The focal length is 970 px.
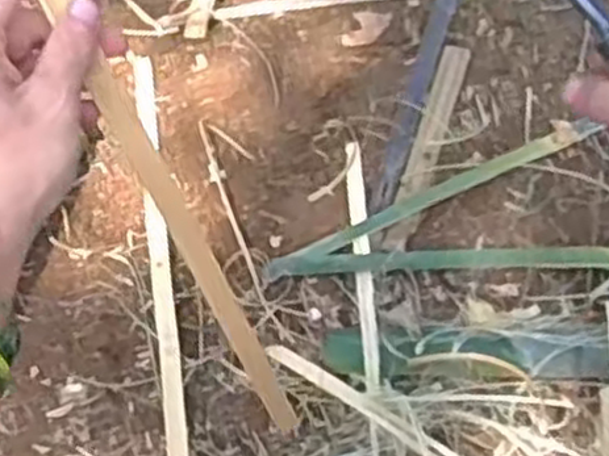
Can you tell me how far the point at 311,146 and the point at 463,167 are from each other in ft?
0.535

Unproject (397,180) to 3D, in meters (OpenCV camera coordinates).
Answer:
(0.097, -0.049, 1.030)

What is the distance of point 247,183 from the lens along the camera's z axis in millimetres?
1042

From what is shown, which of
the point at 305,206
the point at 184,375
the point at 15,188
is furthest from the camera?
the point at 305,206

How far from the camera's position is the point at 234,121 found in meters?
1.072

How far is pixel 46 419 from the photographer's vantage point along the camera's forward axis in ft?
2.972

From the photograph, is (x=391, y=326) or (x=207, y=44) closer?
(x=391, y=326)

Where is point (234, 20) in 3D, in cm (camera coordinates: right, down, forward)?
(-8.0, -23.6, 113.6)

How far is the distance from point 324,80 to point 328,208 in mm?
148

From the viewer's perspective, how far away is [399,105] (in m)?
1.058

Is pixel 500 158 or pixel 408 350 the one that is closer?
pixel 408 350

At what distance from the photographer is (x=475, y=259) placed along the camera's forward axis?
965 millimetres

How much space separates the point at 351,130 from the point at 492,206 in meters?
0.170

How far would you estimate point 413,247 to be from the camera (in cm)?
100.0

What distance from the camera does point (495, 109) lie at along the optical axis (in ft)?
3.525

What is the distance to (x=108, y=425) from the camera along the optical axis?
90.3 centimetres

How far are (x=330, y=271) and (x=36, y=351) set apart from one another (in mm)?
301

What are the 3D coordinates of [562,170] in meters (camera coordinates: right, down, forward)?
(0.272, -0.060, 1.048)

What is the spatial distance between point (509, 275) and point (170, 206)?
0.528 meters

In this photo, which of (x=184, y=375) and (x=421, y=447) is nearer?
(x=421, y=447)

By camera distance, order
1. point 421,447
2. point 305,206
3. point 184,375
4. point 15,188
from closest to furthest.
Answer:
1. point 15,188
2. point 421,447
3. point 184,375
4. point 305,206

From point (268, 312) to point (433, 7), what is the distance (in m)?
0.401

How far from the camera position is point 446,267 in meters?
0.964
